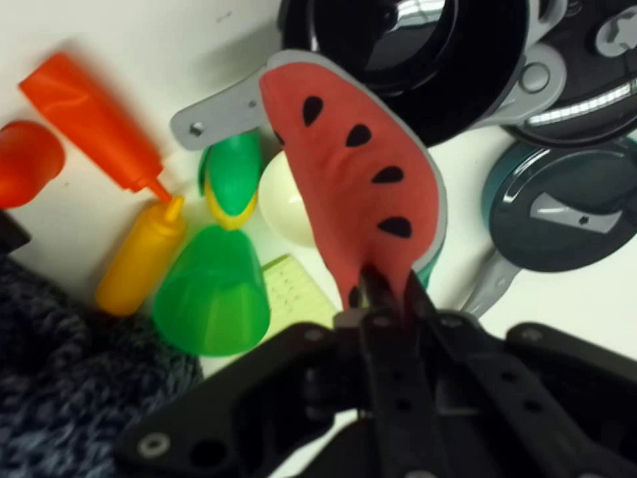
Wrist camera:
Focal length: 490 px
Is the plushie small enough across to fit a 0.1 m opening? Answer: Yes.
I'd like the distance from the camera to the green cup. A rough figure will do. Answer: 0.38 m.
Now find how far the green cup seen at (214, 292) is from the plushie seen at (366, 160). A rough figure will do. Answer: 0.23 m.
